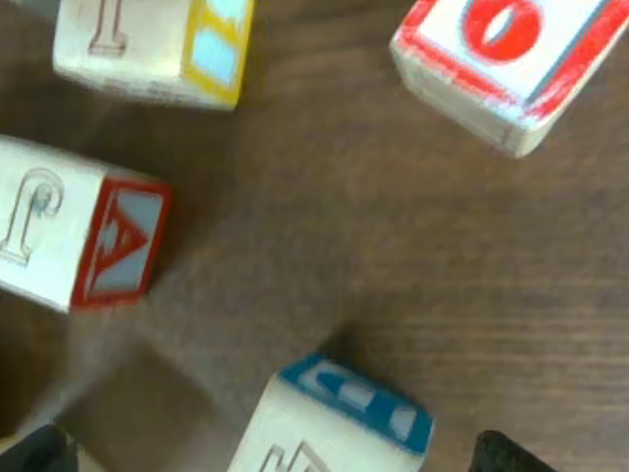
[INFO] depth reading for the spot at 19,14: 165 mm
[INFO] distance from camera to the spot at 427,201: 136 mm
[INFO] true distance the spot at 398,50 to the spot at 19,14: 116 mm
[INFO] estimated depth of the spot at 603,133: 128 mm
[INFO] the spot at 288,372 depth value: 117 mm
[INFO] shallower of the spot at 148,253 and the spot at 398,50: the spot at 398,50
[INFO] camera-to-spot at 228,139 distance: 148 mm
